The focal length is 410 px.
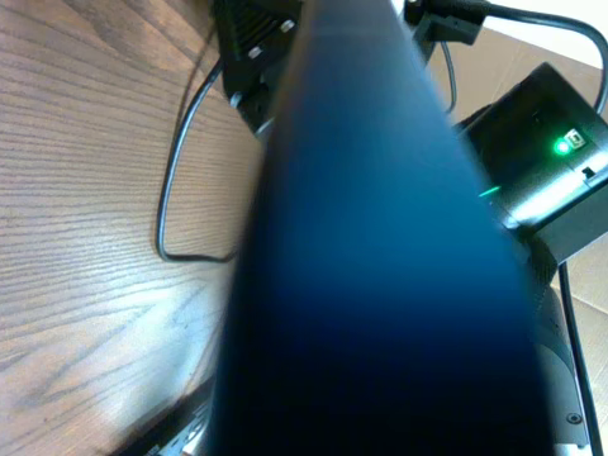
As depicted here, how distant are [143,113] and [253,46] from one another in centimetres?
8.3

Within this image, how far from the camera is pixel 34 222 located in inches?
8.33

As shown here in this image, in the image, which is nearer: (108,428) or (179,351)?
(108,428)

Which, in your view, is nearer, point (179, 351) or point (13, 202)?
point (13, 202)

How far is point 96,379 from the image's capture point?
339 mm

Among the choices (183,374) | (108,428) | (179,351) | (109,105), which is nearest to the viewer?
(109,105)

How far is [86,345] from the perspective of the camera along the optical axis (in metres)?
0.303

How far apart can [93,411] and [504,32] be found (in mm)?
910

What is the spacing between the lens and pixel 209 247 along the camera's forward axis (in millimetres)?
409

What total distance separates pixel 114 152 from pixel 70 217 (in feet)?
0.138

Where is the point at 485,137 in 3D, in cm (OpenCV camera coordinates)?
(7.4, -3.7, 16.3)

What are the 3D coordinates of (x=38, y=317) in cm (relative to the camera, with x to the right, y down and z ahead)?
(-15.2, 5.1, 24.6)

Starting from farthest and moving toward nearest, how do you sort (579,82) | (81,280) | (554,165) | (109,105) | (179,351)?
(579,82), (179,351), (81,280), (109,105), (554,165)

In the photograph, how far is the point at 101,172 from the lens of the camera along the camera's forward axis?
23.5cm

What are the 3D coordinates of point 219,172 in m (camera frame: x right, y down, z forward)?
(-0.071, -0.047, 0.356)

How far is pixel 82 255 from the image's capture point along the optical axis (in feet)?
0.833

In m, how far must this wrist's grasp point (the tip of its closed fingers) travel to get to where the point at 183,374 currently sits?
0.467

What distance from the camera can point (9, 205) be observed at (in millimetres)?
195

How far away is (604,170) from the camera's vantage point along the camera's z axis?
0.148 metres

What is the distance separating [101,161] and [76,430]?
0.246 meters

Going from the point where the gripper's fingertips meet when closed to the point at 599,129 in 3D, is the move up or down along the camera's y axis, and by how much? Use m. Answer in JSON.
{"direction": "up", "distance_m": 0.070}

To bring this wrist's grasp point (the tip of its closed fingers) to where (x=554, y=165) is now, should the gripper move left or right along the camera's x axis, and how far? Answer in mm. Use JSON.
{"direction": "right", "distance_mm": 90}

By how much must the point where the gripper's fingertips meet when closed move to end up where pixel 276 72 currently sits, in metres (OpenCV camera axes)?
(-0.018, -0.105, 0.096)

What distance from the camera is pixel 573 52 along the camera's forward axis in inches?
28.83

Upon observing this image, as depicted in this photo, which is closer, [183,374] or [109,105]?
[109,105]

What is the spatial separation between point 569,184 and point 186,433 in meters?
0.540

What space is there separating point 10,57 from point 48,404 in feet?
0.786
